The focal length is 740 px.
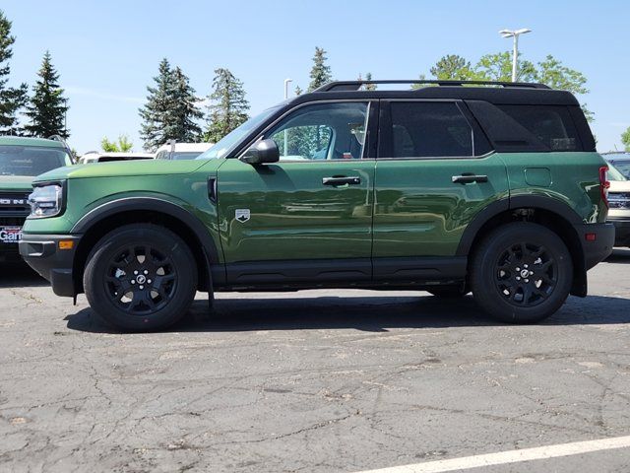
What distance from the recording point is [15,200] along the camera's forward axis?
352 inches

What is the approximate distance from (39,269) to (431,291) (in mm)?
3603

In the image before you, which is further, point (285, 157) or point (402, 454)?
point (285, 157)

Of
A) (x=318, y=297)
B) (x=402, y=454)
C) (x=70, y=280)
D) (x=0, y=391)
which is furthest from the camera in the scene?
(x=318, y=297)

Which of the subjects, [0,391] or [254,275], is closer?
[0,391]

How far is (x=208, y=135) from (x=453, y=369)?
2774 inches

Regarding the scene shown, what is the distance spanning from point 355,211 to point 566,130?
204cm

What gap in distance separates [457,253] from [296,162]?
1.53 m

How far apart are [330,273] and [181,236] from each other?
1.24 m

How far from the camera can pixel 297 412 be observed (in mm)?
3807

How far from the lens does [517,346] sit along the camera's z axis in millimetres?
5414

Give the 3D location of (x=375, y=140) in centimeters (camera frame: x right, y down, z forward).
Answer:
(50, -80, 612)

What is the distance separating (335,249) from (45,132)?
220 ft

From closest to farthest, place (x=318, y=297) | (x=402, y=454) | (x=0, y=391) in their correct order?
(x=402, y=454) < (x=0, y=391) < (x=318, y=297)

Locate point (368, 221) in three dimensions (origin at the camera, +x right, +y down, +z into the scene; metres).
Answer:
(0.43, -0.12, 5.95)

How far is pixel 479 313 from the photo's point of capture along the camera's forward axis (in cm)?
684

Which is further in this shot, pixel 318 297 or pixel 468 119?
pixel 318 297

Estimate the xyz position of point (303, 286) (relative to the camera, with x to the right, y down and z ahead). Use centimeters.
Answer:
(-9, 40, 602)

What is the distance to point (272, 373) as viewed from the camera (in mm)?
4559

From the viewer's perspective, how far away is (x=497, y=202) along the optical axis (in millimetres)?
6098

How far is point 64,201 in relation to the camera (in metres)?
5.71

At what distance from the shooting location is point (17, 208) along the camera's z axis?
8.95 m

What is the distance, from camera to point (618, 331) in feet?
19.8
